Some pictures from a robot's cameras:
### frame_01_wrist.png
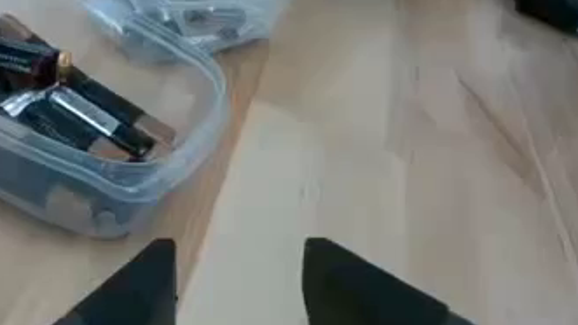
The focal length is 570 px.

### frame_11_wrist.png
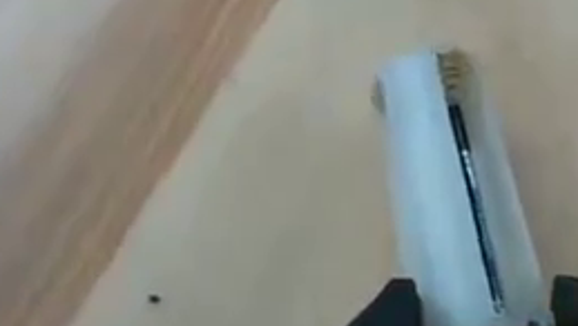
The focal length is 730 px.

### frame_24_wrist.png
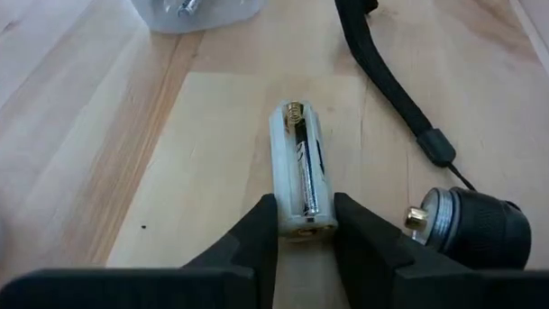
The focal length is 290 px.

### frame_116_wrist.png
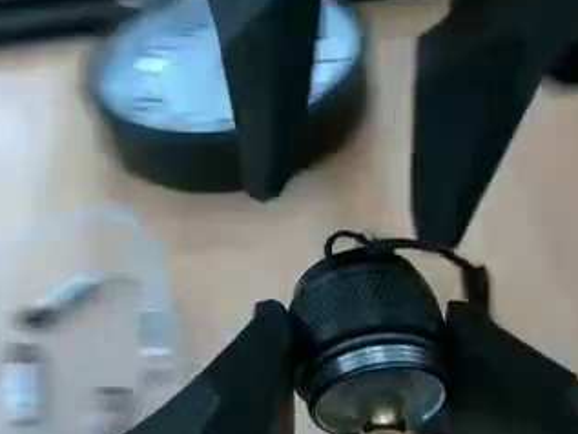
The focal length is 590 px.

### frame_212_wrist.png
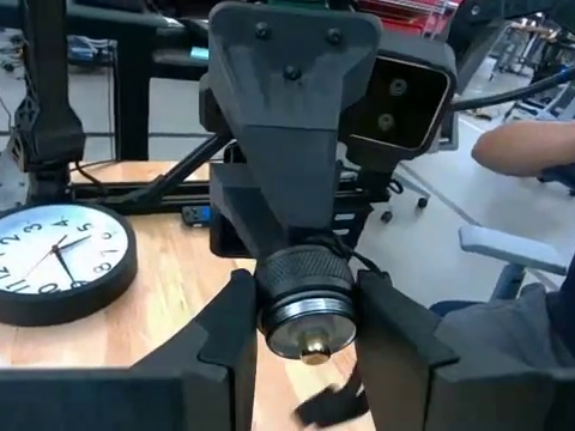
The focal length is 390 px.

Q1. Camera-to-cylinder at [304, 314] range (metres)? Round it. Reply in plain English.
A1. 0.09 metres, roughly.

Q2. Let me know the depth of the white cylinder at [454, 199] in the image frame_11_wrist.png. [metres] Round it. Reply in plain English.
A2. That's 0.10 metres.

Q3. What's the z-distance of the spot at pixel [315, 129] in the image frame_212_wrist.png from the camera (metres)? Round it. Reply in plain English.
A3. Estimated at 0.12 metres.

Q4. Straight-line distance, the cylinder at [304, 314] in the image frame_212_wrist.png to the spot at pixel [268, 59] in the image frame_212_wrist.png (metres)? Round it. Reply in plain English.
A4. 0.09 metres or so.

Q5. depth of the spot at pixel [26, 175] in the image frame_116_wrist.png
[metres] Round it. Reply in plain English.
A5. Estimated at 0.40 metres.

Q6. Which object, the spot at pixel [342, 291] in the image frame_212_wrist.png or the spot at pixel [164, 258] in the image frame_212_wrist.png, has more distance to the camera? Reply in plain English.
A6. The spot at pixel [164, 258] in the image frame_212_wrist.png lies farther out.

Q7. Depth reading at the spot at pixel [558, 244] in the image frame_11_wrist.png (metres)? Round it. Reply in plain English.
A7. It's roughly 0.12 metres from the lens.

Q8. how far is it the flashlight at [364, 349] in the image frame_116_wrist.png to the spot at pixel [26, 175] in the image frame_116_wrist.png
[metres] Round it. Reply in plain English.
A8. Estimated: 0.36 metres.

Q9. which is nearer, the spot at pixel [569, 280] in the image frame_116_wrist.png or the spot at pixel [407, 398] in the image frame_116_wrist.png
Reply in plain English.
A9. Closer: the spot at pixel [407, 398] in the image frame_116_wrist.png

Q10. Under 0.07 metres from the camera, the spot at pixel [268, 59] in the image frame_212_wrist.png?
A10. no

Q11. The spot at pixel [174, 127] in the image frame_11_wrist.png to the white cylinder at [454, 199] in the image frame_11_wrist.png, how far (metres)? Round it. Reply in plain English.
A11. Just about 0.05 metres.

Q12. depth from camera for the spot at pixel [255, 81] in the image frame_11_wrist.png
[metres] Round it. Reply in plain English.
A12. The camera is 0.14 metres from the spot at pixel [255, 81] in the image frame_11_wrist.png.

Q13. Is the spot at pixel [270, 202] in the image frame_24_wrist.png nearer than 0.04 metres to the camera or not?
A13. no

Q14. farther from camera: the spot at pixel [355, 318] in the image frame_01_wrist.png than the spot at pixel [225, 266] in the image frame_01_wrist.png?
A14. no

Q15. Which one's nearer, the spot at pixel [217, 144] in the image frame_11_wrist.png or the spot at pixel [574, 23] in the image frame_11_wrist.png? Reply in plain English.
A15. The spot at pixel [217, 144] in the image frame_11_wrist.png.

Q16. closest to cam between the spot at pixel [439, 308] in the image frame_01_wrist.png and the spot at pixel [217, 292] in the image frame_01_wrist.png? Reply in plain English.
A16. The closer one is the spot at pixel [439, 308] in the image frame_01_wrist.png.

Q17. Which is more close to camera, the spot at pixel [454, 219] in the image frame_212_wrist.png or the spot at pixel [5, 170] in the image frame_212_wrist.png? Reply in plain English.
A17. Pretty sure it's the spot at pixel [5, 170] in the image frame_212_wrist.png.

